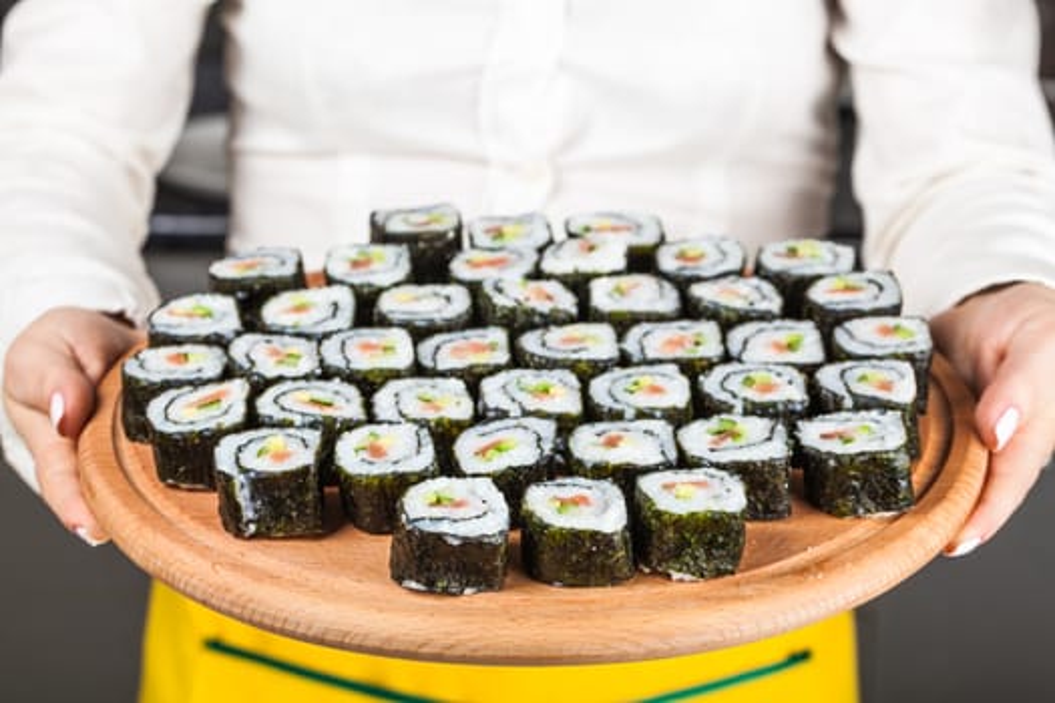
Let me know the depth of the sushi roll @ (x=451, y=537).
a: 0.51 m
b: 0.79 m
b: 0.79 m
